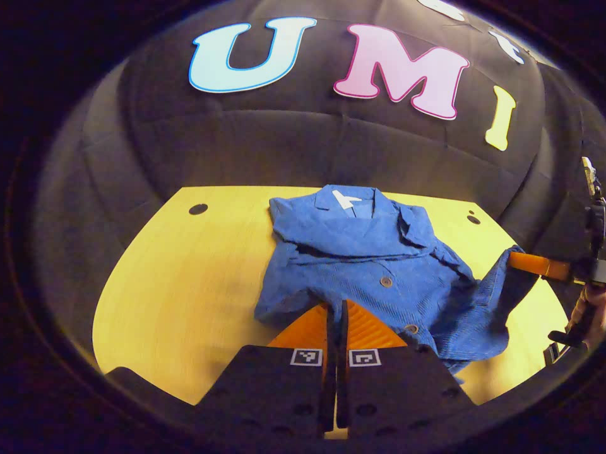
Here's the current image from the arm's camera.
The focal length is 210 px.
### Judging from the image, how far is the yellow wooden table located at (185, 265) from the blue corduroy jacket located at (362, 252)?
12.6 inches

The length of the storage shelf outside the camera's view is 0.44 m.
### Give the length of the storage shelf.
The storage shelf is 0.44 m long.

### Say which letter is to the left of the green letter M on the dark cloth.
The M is pink, not green; U is left of it.

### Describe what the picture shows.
A blue jacket lies on a pale yellow wooden table between grippers with orange fingers, with colourful letters on a black cloth behind it.

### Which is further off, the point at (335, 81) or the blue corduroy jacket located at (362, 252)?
The point at (335, 81)

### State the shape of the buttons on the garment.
The buttons are round.

